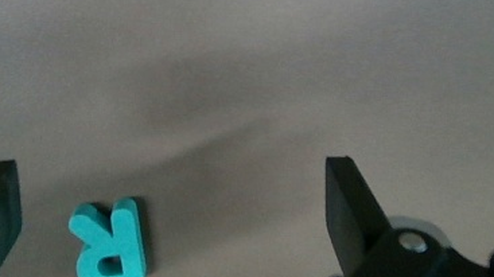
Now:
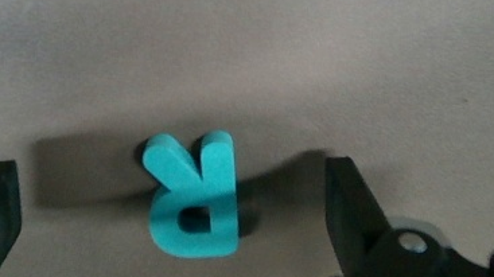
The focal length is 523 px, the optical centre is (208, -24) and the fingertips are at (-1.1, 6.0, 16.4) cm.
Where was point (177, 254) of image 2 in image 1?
out of view
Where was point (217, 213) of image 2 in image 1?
[127, 259]
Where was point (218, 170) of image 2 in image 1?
[124, 229]
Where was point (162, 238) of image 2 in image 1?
out of view
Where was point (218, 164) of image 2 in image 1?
[124, 224]
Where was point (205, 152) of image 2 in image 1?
[114, 216]
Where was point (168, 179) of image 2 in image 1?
[88, 238]
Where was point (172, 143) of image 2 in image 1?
[91, 210]
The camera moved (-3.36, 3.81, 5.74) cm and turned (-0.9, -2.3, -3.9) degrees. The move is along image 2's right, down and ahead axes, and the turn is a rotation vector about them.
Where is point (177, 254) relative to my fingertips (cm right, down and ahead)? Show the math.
Match in image 1: out of view, so can't triangulate
Depth ≈ 14.8 cm
Right of the camera = (x - centre x) × depth / focal length = (177 - 208) × 14.8 / 523 = -0.9 cm
Down from the camera = (y - centre y) × depth / focal length = (254 - (-24)) × 14.8 / 523 = 7.9 cm
From the fingertips = (right, down, depth) - fingertips = (-0.9, 7.9, 14.8) - (-1.1, 6.0, 16.4) = (0.2, 1.9, -1.6) cm
Would closing now pinch that exact spot? maybe
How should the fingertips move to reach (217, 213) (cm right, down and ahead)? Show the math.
Match in image 1: (127, 259)
Lens distortion: small
With the camera's turn undone = (127, 259) rotated by (0.9, 2.3, 3.9) degrees = (130, 241)
Shift in x = 130 - 217 = -87 px
Pixels from centre = 130 - 208 = -78 px
Depth = (focal length × move right - pixels from centre × move ahead) / shift = (523 × (-3.36) - (-78) × 5.74) / (-87) = (-1757.28 - (-447.72)) / (-87) = -1309.56 / (-87) = 15.1 cm
Right of the camera = (x - centre x) × depth / focal length = (217 - 208) × 15.1 / 523 = 0.3 cm
Down from the camera = (y - centre y) × depth / focal length = (213 - (-24)) × 15.1 / 523 = 6.8 cm
From the fingertips = (right, down, depth) - fingertips = (0.3, 6.8, 15.1) - (-1.1, 6.0, 16.4) = (1.4, 0.8, -1.3) cm
Would closing now pinch that exact spot? yes
